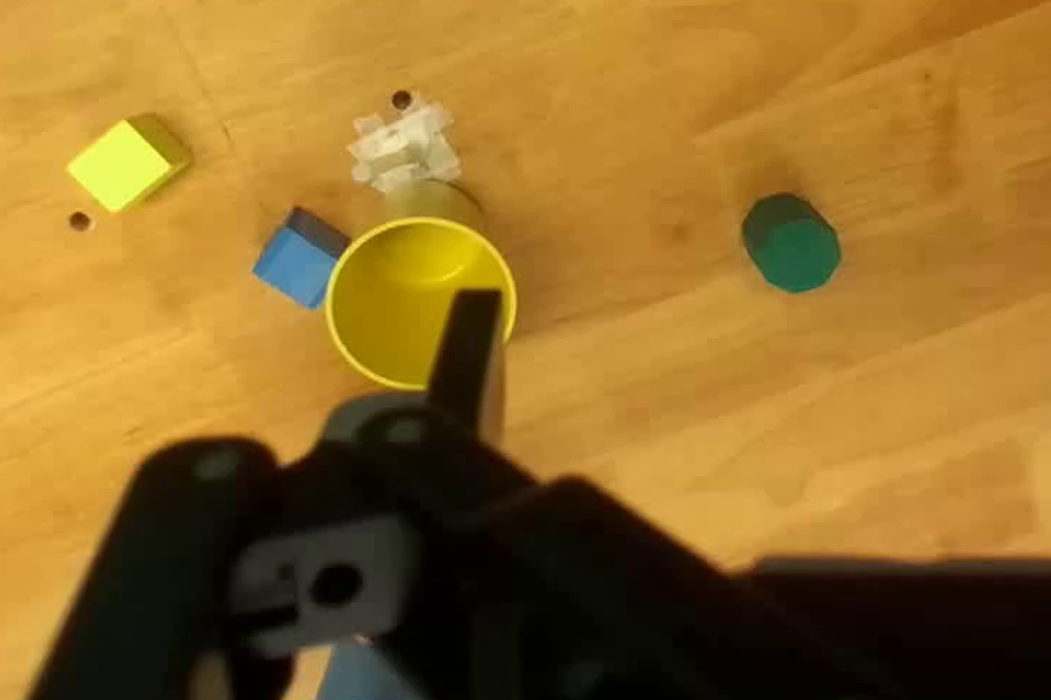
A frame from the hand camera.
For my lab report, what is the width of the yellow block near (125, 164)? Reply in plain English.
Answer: The yellow block near (125, 164) is roughly 4.3 centimetres across.
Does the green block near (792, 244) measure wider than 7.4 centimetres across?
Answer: No.
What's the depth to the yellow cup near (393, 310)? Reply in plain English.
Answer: The yellow cup near (393, 310) is at a depth of 48.7 centimetres.
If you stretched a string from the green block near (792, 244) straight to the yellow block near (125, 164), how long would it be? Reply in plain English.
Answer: As the crow flies, the green block near (792, 244) to the yellow block near (125, 164) is 29.9 centimetres.
